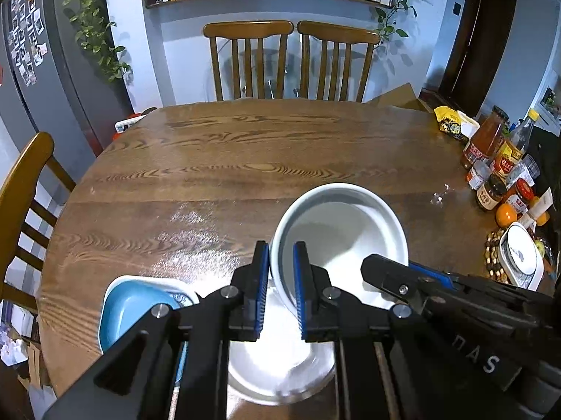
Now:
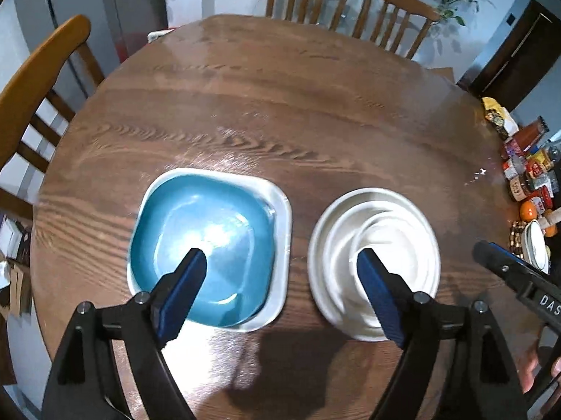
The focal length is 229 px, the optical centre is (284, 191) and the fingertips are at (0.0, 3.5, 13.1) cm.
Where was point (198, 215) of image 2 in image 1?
[141, 309]
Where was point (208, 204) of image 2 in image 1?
[147, 301]
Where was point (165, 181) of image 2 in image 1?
[116, 286]
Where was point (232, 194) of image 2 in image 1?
[159, 293]
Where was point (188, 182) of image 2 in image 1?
[130, 286]
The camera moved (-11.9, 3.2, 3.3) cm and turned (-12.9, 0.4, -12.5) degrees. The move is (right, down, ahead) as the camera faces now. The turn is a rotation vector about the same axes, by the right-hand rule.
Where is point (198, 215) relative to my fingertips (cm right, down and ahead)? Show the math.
In image 1: (141, 309)
Lens distortion: too large to triangulate
Depth ≈ 20.9 cm
Right of the camera ≈ -8.3 cm
Down from the camera ≈ 2.3 cm
From the fingertips = (right, down, depth) - fingertips = (-8.3, 2.3, 20.9) - (0.0, 3.5, 13.1) = (-8.3, -1.2, 7.8) cm
Is that point where the fingertips would close? no
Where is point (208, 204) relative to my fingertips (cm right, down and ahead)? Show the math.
In image 1: (147, 301)
Lens distortion: too large to triangulate
Depth ≈ 21.4 cm
Right of the camera ≈ -7.4 cm
Down from the camera ≈ 1.2 cm
From the fingertips = (right, down, depth) - fingertips = (-7.4, 1.2, 21.4) - (0.0, 3.5, 13.1) = (-7.4, -2.3, 8.3) cm
Is that point where the fingertips would close? no
